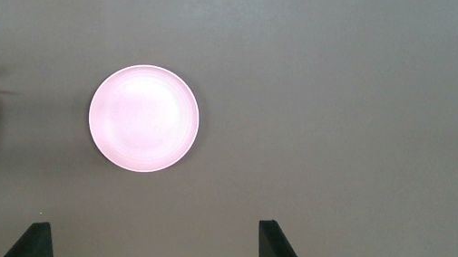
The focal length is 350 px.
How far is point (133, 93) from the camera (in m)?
0.641
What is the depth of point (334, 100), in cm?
67.0
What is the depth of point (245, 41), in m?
0.644
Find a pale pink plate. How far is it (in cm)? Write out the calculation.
Location: (143, 117)
Endpoints: (89, 118), (198, 118)
Size in the image = 198 - 89 = 109 px
True size ~ 19.7 cm
Distance from the camera = focal length * true size / size in the image = 350 * 19.7 / 109 = 63.3 cm
